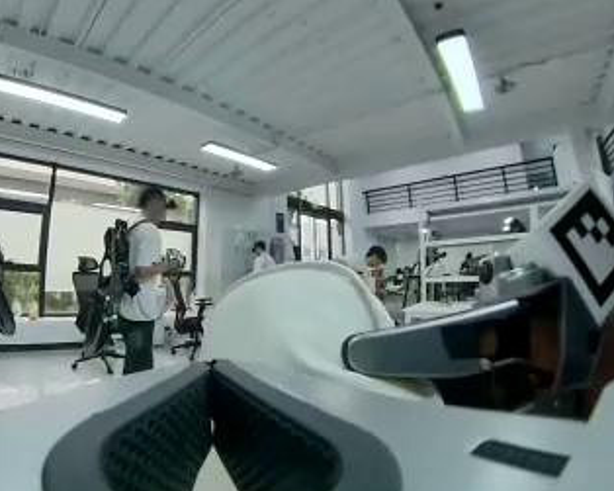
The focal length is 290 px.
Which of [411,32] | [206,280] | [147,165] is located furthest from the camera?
[206,280]

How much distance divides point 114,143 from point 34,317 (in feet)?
8.493

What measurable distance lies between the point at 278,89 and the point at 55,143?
2816 millimetres

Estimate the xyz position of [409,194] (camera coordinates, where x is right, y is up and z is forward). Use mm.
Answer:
(1873, 889, 5464)

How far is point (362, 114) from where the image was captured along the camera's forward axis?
3.250m

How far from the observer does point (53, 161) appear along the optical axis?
2.791 metres

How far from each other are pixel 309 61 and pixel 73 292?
3895 mm

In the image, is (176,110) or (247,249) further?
(247,249)

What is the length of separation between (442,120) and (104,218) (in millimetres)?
4639

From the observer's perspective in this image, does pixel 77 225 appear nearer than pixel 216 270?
Yes

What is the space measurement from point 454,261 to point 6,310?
15.422 feet

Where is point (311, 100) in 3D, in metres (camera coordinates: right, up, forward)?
(0.107, 1.468, 2.884)

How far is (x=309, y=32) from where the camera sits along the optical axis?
193.1 centimetres

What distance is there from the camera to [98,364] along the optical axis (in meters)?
2.453

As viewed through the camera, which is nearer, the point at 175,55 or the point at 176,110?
the point at 175,55

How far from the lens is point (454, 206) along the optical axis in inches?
141.59

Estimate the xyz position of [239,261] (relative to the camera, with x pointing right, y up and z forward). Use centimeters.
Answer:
(-109.2, -26.6, 478.3)

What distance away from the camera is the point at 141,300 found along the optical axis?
1611 mm

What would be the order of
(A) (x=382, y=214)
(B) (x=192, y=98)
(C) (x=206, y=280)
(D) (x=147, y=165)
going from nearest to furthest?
(B) (x=192, y=98) < (D) (x=147, y=165) < (C) (x=206, y=280) < (A) (x=382, y=214)

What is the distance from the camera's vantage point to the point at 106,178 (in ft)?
11.437

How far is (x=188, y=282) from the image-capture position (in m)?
4.613

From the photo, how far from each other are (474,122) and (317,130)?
1960mm

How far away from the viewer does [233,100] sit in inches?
106.72
